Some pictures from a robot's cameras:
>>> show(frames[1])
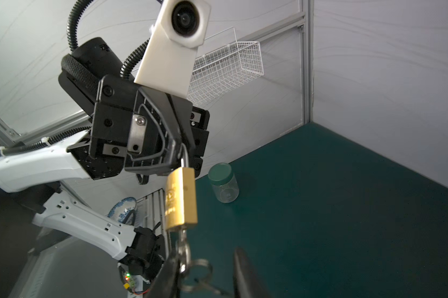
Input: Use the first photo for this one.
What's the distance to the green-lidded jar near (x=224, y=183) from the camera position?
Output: Roughly 56.8 cm
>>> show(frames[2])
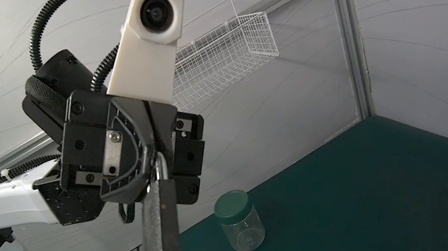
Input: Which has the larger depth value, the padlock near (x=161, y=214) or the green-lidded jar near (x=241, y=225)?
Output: The green-lidded jar
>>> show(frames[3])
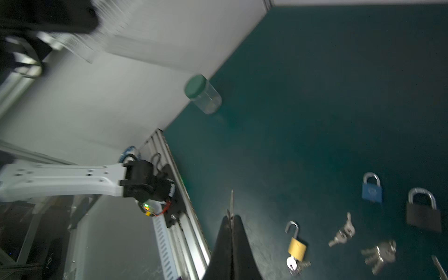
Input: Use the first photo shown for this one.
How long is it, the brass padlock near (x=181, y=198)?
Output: Roughly 2.5 cm
